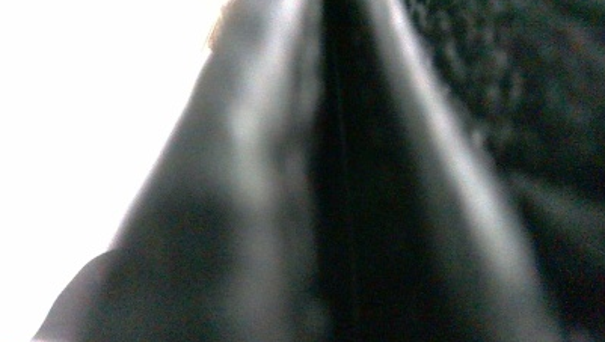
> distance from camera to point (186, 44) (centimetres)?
Approx. 42.5 cm.
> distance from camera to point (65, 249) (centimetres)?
Approx. 22.7 cm.
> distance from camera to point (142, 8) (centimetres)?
Approx. 46.2 cm.
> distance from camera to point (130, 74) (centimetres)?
Approx. 36.3 cm.
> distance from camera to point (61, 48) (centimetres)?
Approx. 36.6 cm.
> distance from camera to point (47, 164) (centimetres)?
Approx. 26.7 cm.
